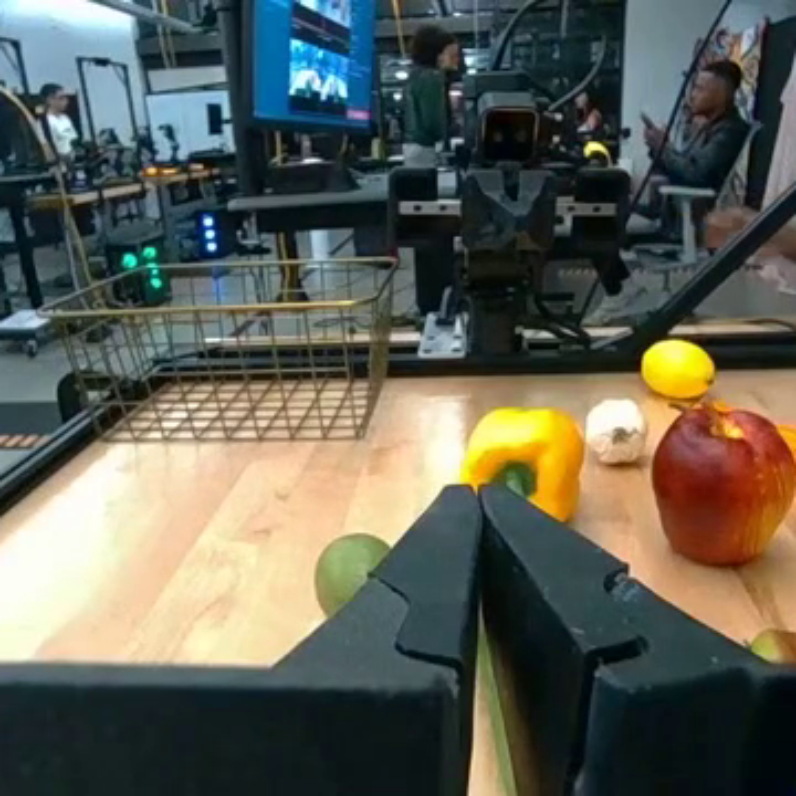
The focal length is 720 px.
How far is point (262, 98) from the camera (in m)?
1.252
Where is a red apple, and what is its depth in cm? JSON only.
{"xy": [724, 461], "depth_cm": 37.6}
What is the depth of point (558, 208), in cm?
57.2
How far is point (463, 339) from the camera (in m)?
0.805
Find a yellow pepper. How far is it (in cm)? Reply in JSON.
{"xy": [527, 441], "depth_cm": 42.9}
